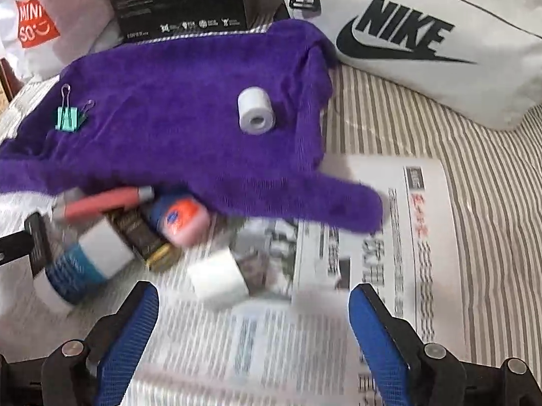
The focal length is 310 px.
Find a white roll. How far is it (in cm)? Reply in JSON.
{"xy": [256, 110], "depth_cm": 24.3}
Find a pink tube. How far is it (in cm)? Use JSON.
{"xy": [107, 203], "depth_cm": 21.9}
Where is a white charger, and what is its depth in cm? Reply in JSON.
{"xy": [221, 279], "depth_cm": 17.4}
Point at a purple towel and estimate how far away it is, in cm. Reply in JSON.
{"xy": [188, 135], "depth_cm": 27.4}
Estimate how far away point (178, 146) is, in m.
0.268
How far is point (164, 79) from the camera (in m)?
0.337
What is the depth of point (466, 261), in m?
0.179
